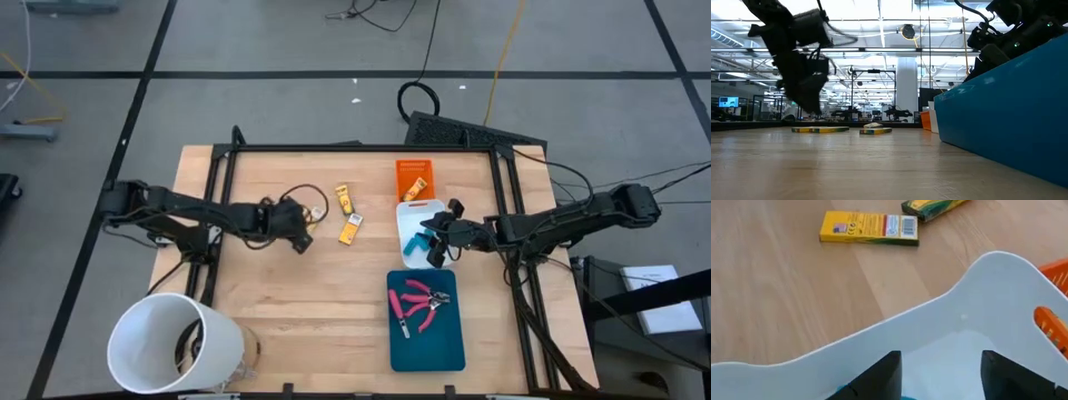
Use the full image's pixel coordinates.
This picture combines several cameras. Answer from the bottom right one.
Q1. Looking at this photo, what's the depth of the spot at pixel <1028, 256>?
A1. 27.9 centimetres.

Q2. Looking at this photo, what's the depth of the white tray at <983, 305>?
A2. 19.7 centimetres.

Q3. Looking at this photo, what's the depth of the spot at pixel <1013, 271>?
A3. 16.7 centimetres.

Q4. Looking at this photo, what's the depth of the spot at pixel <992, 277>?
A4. 17.4 centimetres.

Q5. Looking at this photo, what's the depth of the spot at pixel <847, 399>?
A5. 6.6 centimetres.

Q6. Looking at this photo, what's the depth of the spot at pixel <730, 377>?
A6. 13.1 centimetres.

